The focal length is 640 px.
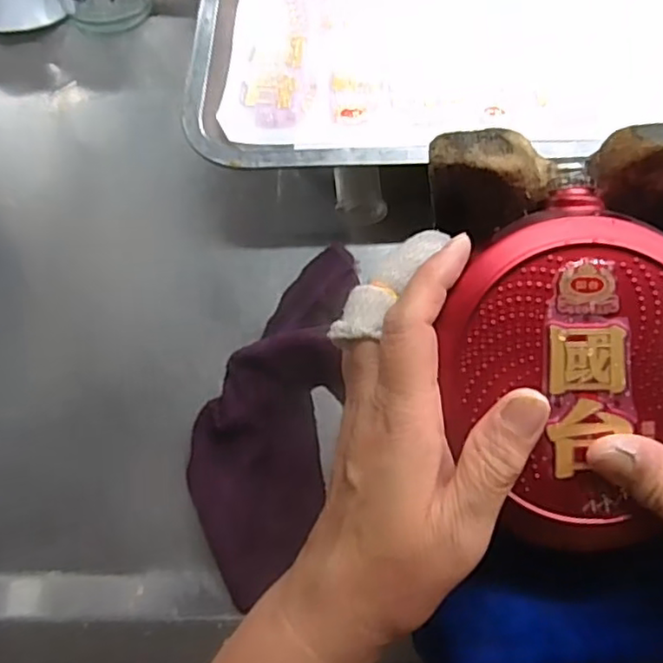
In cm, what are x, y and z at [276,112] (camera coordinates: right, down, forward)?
(-2.7, -13.4, 38.8)

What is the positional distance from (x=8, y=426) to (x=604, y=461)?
2.087ft

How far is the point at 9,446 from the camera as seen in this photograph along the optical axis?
72.5 centimetres

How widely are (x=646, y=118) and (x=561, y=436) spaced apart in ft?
0.685

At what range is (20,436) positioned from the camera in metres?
0.732

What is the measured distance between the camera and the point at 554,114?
0.347 m

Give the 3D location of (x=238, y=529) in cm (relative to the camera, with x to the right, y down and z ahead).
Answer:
(-3.9, 9.6, 35.7)

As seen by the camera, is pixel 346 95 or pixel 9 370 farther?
pixel 9 370

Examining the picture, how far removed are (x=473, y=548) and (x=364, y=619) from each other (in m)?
0.045

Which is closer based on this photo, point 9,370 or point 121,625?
point 121,625

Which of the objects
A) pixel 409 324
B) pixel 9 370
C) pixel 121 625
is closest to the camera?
pixel 409 324

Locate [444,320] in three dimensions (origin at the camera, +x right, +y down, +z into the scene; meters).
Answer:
(0.048, -0.006, 0.249)

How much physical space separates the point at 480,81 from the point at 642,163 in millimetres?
153

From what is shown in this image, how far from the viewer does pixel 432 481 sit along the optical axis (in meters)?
0.234

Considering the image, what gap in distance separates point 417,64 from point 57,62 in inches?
11.48

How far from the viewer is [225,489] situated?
1.187 feet

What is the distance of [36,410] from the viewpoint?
29.16 inches

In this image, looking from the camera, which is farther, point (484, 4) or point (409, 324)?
point (484, 4)

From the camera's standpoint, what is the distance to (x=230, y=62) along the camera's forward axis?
399mm

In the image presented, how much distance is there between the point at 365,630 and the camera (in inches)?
9.50

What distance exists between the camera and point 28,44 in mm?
517

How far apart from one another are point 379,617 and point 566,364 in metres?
0.112

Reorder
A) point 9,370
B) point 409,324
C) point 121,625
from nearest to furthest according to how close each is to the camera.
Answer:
point 409,324
point 121,625
point 9,370
